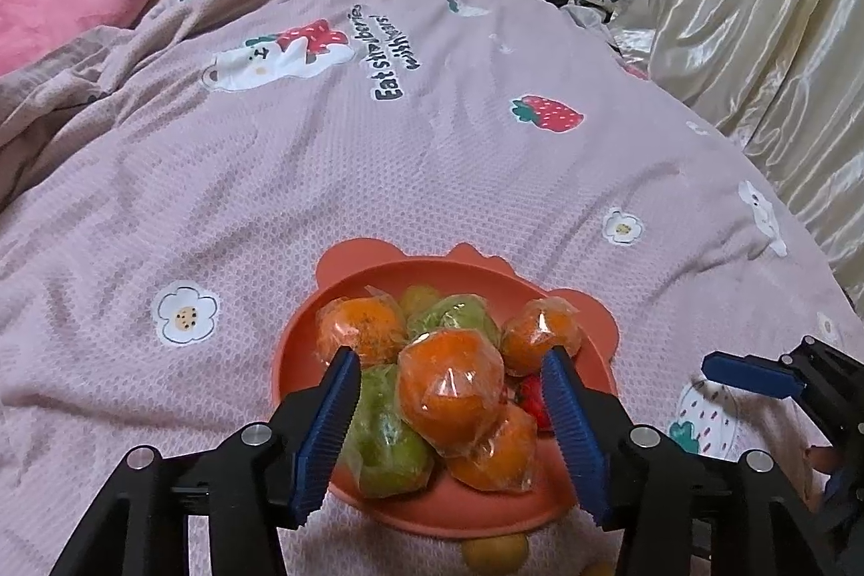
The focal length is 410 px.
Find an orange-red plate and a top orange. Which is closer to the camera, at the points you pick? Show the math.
Orange-red plate: at (590, 326), depth ≈ 20.1 cm
Top orange: at (450, 393), depth ≈ 11.8 cm
Comparison: 11.8 < 20.1
Closer to the camera: top orange
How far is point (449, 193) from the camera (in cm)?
25.7
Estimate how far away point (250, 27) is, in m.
0.376
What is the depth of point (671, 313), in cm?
22.9
